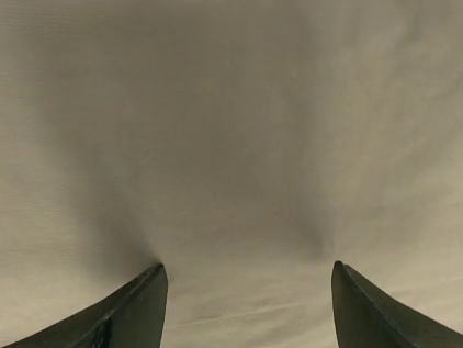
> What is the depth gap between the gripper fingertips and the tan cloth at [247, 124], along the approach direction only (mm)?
21 mm
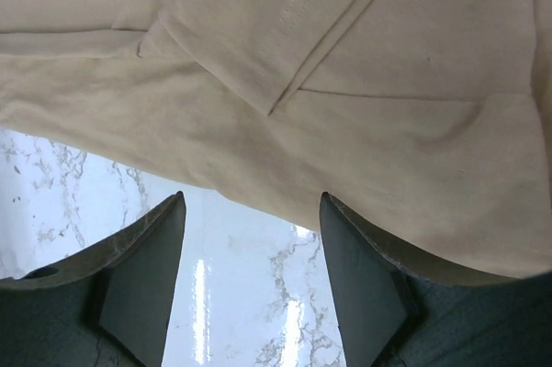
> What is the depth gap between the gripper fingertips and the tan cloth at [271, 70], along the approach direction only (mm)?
85 mm
